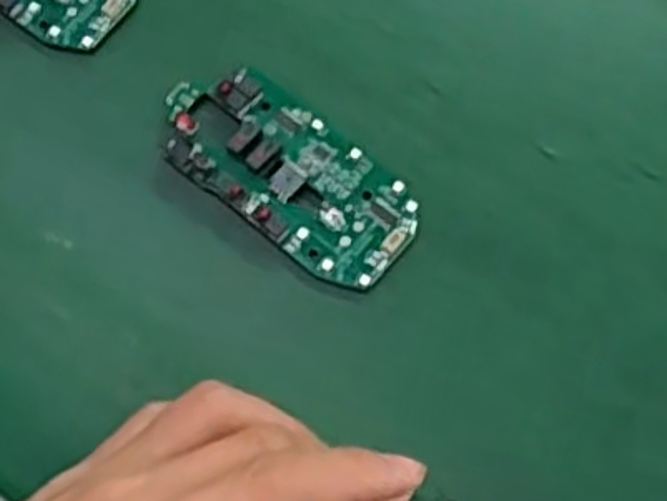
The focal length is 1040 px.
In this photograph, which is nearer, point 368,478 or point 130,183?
point 368,478

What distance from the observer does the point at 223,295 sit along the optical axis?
0.344m

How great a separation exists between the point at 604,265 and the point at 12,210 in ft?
0.671

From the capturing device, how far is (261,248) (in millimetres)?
348

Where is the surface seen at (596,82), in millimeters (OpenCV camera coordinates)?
(94, -60, 372)

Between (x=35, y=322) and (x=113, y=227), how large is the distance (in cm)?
4.1

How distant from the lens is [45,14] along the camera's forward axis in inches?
14.87

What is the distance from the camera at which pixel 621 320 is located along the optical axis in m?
0.345

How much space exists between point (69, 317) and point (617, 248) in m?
0.186

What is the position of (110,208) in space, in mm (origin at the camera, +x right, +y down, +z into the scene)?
(-77, -14, 356)

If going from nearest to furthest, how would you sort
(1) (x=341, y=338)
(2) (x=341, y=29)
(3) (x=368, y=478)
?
(3) (x=368, y=478) < (1) (x=341, y=338) < (2) (x=341, y=29)

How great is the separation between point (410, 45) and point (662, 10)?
0.094 meters

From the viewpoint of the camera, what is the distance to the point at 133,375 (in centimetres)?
33.8

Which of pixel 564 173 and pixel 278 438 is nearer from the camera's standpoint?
pixel 278 438

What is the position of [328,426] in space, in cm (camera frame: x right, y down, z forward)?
(-0.2, 5.6, 33.5)

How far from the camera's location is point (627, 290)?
1.145 ft

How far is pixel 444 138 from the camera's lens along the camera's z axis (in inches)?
14.27

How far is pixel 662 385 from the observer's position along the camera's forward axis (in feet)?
1.113

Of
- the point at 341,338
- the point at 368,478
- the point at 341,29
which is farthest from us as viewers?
the point at 341,29

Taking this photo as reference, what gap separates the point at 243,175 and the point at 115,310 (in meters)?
0.062

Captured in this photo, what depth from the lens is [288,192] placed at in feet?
1.160

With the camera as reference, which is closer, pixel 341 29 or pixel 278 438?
pixel 278 438

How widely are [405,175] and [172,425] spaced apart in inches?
4.74
